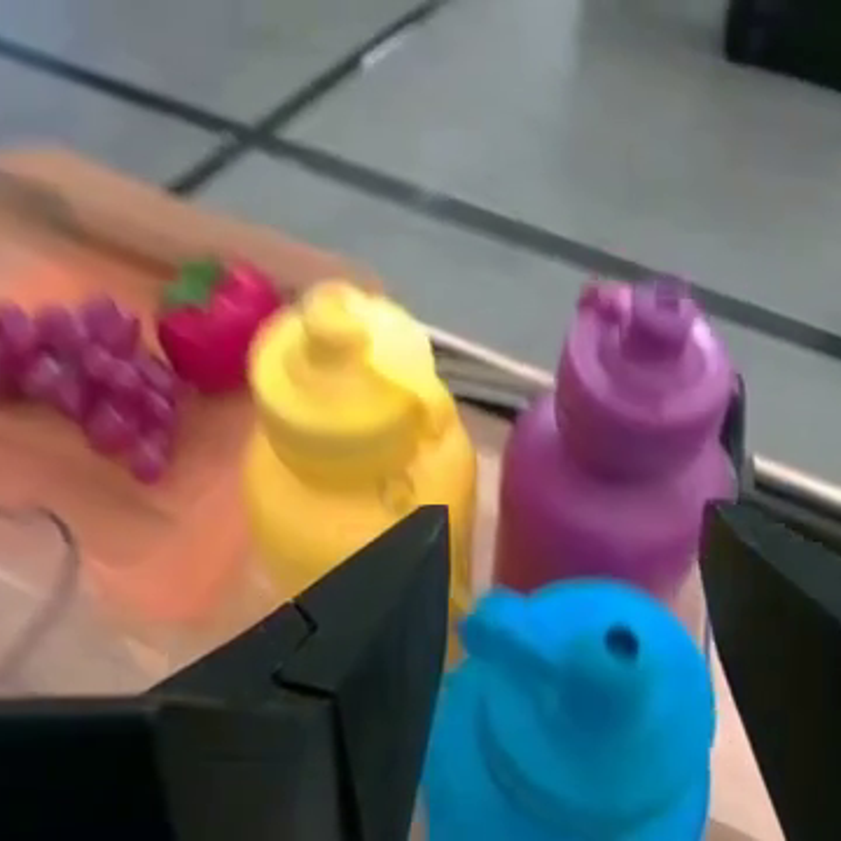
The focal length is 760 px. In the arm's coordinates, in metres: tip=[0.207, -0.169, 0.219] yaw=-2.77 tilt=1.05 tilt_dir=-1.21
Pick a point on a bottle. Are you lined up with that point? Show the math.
Bottle: pixel (360, 447)
Going straight down, the gripper lands: below the picture
Offset right in the picture ≈ -0.048 m
Offset up in the picture ≈ 0.058 m
Picture right, in the arm's axes = (cos(yaw), sin(yaw)) = (cos(-2.77), sin(-2.77)) = (-0.932, -0.363)
Picture up, in the arm's axes = (-sin(yaw), cos(yaw)) = (0.363, -0.932)
Move = offset right · picture right + offset up · picture up = -0.048 · (-0.932, -0.363) + 0.058 · (0.363, -0.932) = (0.066, -0.037) m
New position = tip + move = (0.207, -0.169) + (0.066, -0.037) = (0.273, -0.206) m
Length of the move = √(0.066² + (-0.037)²) = 0.076 m
Lined up (within 0.02 m)? 0.076 ≥ 0.02, so no
